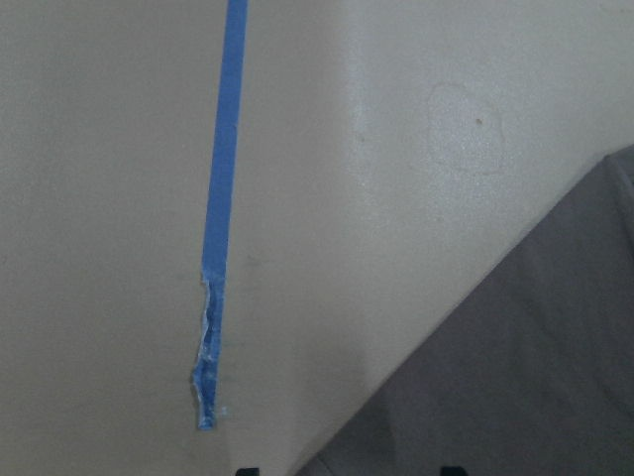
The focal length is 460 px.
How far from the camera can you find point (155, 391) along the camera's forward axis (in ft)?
0.568

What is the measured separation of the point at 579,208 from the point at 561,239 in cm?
2.0

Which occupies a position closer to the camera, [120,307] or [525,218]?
[120,307]

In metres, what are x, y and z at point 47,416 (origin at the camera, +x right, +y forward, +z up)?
(-0.098, 0.166, -0.063)

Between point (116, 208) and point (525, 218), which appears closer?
point (116, 208)

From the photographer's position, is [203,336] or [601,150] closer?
[203,336]

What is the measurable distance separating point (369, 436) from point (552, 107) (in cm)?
18.6

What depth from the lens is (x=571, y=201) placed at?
222 mm

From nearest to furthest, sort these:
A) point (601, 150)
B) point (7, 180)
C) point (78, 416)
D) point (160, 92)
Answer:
point (78, 416) → point (7, 180) → point (160, 92) → point (601, 150)

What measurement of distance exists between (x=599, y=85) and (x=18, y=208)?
288 millimetres

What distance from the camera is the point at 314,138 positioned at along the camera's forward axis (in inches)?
8.43

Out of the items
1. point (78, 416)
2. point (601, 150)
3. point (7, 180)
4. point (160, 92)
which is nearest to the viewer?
point (78, 416)

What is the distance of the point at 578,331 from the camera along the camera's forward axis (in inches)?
7.95

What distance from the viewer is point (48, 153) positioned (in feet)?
0.641

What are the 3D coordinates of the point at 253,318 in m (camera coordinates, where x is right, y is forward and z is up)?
(-0.026, 0.186, -0.032)

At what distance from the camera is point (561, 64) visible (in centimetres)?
24.7

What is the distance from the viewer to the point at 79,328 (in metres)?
0.176

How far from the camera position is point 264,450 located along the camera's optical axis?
172 millimetres

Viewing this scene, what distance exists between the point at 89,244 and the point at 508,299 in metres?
0.179

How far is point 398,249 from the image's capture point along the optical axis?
0.203 meters

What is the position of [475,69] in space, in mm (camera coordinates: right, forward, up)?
(82, 238, 88)

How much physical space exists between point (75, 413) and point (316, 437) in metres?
0.089

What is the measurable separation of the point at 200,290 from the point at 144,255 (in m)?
0.027
